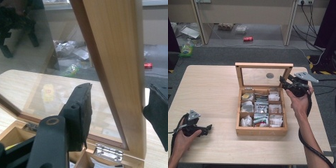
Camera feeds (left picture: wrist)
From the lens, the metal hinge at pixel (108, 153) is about 19.9 cm away.
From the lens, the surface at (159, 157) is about 25.0 cm away.
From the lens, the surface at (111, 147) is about 20.2 cm away.
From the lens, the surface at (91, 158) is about 21.0 cm away.
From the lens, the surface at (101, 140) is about 20.6 cm away.
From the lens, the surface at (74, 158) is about 23.4 cm away.
